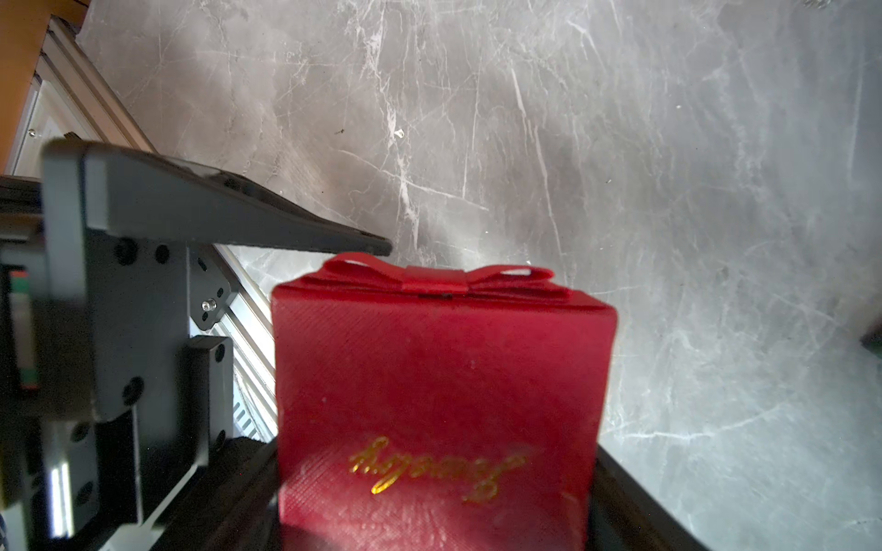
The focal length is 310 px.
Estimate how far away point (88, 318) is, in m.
0.081
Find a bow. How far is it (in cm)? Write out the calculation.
Location: (353, 270)
Opposite edges: (321, 268), (565, 287)
Span in the image = √((565 − 321)² + (287 − 268)²) = 245 px
Real span ≈ 6.2 cm
Distance = focal length × real span / span in the image = 310 × 6.2 / 245 = 7.8 cm
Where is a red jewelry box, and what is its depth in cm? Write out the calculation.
Location: (442, 372)
Opposite edges: (277, 402), (602, 402)
Span in the image = 602 − 277 = 325 px
Real span ≈ 7.9 cm
Distance = focal length × real span / span in the image = 310 × 7.9 / 325 = 7.5 cm
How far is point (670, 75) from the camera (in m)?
0.186
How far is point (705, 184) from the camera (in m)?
0.185
